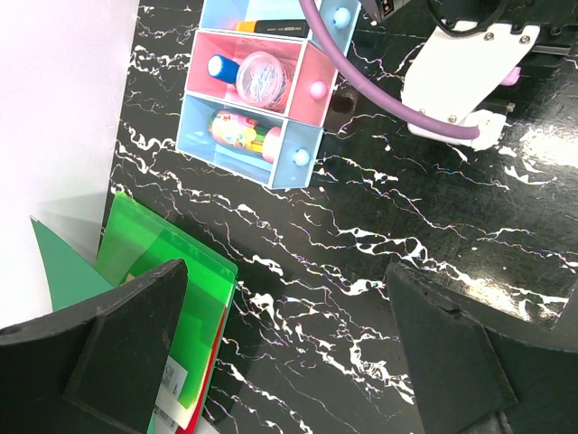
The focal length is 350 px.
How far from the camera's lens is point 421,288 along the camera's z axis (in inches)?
4.41

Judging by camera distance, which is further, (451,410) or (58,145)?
(58,145)

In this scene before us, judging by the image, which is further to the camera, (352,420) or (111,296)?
(352,420)

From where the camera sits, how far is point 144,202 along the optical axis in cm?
61.6

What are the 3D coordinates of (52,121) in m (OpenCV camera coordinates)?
(-0.380, -0.158, 0.556)

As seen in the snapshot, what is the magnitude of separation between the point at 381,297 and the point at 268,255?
15.8 centimetres

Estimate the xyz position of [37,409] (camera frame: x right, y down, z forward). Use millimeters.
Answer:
(-46, 35, 64)

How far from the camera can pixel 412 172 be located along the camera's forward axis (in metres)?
0.364

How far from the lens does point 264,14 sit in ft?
1.482

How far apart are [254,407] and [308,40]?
47.2 centimetres

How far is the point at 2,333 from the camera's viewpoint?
6.9cm

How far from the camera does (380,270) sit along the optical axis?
1.269 feet

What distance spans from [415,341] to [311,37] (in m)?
0.309

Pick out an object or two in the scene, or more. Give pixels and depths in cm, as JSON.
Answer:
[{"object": "bins", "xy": [316, 106], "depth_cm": 39.5}]

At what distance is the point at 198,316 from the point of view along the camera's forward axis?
54.0cm

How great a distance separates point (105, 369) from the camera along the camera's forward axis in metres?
0.084

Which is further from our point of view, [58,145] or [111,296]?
[58,145]

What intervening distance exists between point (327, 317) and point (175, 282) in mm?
318
